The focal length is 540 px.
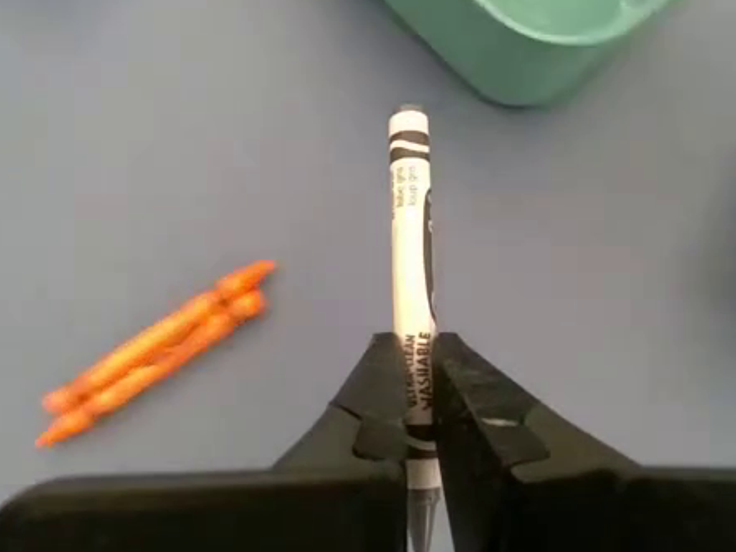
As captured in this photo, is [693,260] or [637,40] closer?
[693,260]

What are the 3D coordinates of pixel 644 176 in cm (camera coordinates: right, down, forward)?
(11.0, -4.0, 21.5)

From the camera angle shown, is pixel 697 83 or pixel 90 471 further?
pixel 697 83

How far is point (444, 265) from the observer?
0.676 feet

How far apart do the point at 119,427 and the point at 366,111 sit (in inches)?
6.05

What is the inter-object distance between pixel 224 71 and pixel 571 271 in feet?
0.533

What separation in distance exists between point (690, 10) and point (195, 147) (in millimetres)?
218

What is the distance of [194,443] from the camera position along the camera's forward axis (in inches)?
7.53

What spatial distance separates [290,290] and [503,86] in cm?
10.8

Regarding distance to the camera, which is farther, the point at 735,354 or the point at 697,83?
the point at 697,83

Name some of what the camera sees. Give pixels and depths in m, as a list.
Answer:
- white-wrapped crayon (409,230): 0.103 m

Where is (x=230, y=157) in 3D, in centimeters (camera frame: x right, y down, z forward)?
(-5.5, -4.7, 21.5)

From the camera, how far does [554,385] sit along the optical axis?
0.645ft

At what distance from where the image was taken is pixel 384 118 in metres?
0.219

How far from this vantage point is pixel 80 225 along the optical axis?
0.686 feet

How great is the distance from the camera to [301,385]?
7.71 inches

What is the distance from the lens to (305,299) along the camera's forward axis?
0.203 meters

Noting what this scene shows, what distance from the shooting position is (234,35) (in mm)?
228
